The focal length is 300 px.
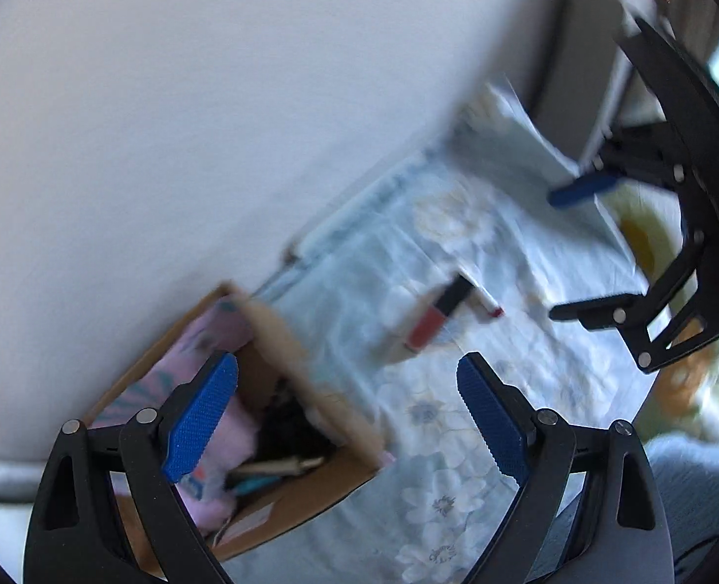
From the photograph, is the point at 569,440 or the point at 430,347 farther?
the point at 430,347

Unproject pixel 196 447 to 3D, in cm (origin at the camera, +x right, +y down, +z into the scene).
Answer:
(-4.8, 4.6, 7.1)

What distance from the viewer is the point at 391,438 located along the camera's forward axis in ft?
0.872

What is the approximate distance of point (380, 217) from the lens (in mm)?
341

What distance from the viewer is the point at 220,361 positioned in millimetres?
100

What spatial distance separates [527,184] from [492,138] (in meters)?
0.074

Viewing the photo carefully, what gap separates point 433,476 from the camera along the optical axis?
247mm

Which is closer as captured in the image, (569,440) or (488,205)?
(569,440)

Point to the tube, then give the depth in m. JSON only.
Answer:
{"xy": [434, 318], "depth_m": 0.275}

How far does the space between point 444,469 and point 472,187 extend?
316 millimetres

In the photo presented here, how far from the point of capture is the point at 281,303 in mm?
323

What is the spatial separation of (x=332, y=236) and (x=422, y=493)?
0.959ft

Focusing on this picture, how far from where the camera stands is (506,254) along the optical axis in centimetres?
30.6

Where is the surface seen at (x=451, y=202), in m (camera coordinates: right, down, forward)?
(0.108, -0.104, 0.334)

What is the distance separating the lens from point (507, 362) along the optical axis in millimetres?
272

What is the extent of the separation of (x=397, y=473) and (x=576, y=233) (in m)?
0.340

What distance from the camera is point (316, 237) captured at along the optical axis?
0.342m
